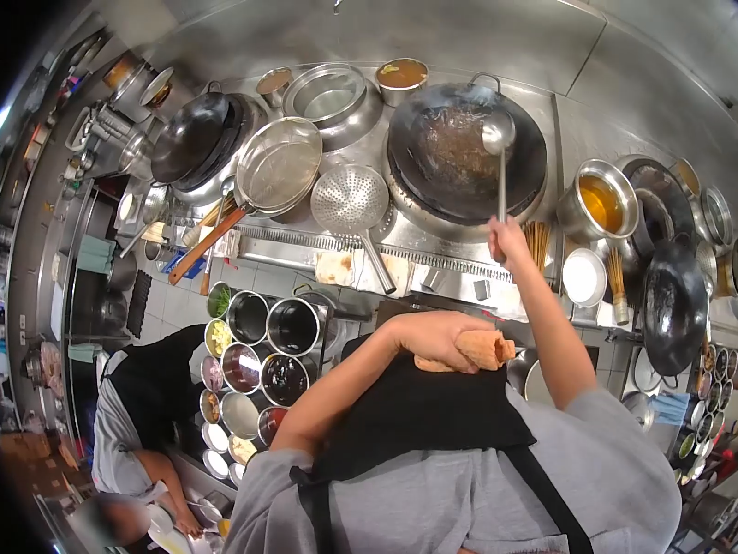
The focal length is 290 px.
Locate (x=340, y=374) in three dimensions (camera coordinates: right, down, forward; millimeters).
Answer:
(-42, 134, 375)

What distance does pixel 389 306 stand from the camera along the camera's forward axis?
1623mm

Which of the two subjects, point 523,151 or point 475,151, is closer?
point 523,151

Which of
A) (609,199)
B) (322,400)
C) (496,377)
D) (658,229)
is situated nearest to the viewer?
(496,377)

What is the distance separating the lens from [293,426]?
0.35 m

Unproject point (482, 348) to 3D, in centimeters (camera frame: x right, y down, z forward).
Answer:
(14.3, 9.1, 33.1)

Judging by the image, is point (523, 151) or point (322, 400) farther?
point (523, 151)

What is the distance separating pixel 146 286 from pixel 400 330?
2.66 metres

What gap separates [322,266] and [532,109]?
1031 mm

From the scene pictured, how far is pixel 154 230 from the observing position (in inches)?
41.71

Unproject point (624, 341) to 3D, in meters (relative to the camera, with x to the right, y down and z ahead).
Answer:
(1.581, 0.405, 1.198)

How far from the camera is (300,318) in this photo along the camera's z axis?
888 millimetres

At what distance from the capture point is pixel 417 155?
743mm

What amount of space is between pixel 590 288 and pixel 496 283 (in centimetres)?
30.4

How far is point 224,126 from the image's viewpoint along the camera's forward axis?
0.91 meters

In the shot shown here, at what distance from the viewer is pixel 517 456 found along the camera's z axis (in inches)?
7.13

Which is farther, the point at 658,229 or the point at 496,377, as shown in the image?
the point at 658,229

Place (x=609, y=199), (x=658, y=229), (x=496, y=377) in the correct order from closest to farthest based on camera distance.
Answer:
(x=496, y=377) → (x=609, y=199) → (x=658, y=229)

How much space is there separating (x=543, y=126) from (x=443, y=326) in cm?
101.7

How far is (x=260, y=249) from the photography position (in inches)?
36.80

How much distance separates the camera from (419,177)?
2.253 feet

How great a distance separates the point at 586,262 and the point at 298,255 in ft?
3.00

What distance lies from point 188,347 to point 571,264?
94.84 inches
